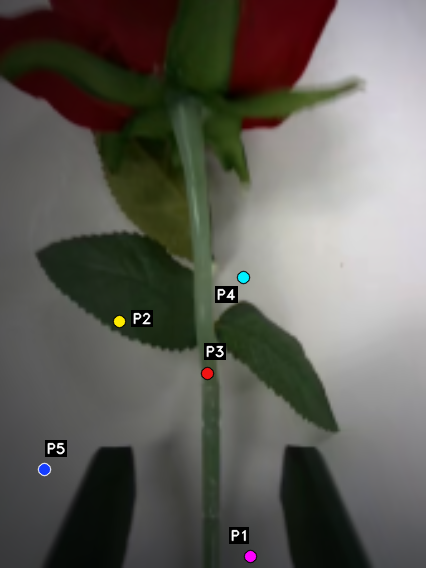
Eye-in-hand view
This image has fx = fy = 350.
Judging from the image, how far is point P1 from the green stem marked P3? 0.068 m.
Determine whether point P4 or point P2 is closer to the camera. Point P2.
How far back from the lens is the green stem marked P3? 0.117 m.
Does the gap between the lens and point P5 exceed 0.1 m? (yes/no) Yes.
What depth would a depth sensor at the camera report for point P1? 0.121 m.
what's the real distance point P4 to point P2 0.051 m.
